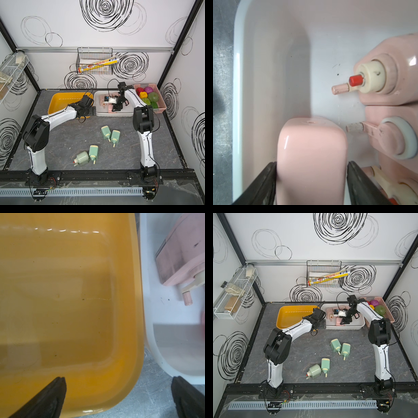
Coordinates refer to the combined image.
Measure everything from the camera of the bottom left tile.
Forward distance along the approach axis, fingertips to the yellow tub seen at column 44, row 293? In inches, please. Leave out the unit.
4.4
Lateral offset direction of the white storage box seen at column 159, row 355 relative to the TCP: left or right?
right
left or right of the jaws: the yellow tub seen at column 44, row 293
left
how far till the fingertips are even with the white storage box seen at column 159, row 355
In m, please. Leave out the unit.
0.023
